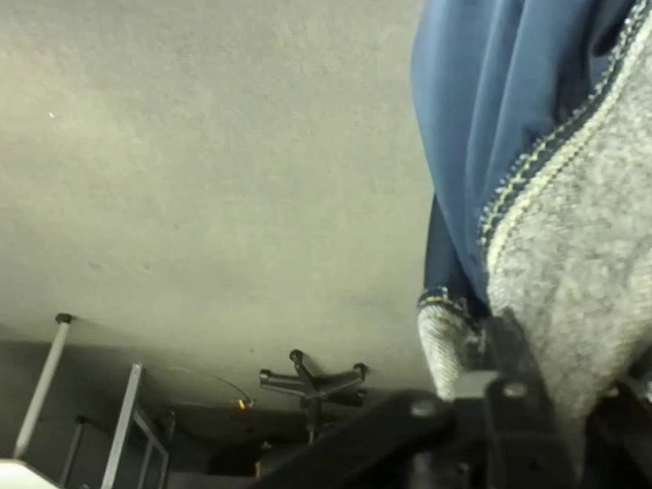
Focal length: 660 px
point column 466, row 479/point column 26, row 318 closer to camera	point column 466, row 479
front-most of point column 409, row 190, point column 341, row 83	point column 341, row 83
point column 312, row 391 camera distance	3.62 metres
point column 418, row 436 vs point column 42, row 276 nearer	point column 418, row 436
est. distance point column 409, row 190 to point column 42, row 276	1.75 metres
